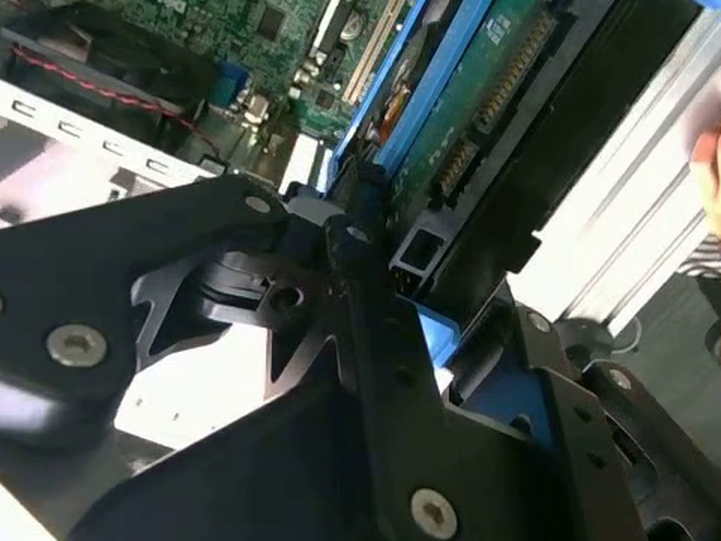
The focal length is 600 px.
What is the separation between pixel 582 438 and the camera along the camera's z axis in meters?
0.09

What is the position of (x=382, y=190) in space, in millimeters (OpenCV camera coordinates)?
(5, -19, 143)

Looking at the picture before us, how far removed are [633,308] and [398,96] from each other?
0.46 meters

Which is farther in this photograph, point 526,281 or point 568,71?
point 526,281

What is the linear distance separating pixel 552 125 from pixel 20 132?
46.3 centimetres

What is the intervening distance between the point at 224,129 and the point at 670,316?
158.2cm

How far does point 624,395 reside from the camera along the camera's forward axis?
0.11m

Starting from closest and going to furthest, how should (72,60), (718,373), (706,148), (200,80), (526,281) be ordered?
(72,60) → (200,80) → (706,148) → (526,281) → (718,373)

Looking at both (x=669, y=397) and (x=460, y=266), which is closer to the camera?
(x=460, y=266)

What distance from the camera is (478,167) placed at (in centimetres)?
11.4

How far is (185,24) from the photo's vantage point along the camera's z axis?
0.41 metres

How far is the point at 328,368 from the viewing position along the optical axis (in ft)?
0.29

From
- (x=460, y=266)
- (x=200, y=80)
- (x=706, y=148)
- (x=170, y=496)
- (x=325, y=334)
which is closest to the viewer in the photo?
(x=170, y=496)

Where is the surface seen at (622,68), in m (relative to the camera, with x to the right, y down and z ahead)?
(0.046, -0.035, 0.101)

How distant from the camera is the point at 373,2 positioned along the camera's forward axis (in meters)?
0.40

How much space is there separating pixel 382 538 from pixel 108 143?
0.28 metres

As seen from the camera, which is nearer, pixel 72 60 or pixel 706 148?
pixel 72 60

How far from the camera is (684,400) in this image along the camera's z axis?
181.5 centimetres

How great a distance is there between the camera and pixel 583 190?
1.595ft

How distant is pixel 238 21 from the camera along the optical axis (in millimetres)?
407

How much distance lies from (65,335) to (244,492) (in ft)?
0.09

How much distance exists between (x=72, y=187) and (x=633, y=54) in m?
0.48

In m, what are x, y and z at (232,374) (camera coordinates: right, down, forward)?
(-0.128, 0.104, 0.603)
